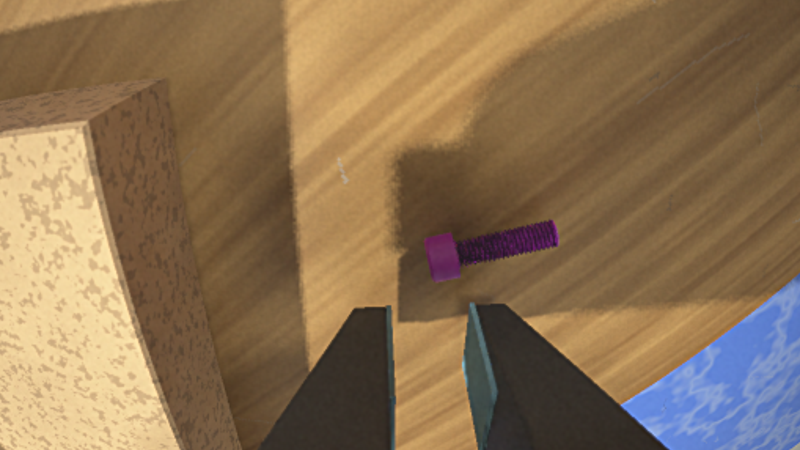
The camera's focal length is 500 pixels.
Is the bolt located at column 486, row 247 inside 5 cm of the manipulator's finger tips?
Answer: Yes
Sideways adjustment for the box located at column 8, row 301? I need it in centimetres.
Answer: 7.8 cm to the left
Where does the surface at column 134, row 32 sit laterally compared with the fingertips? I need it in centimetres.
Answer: 5.7 cm to the left
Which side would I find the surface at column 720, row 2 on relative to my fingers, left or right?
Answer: Right
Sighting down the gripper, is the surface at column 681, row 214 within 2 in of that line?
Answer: No
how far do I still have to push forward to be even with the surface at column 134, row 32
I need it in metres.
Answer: ~0.011 m
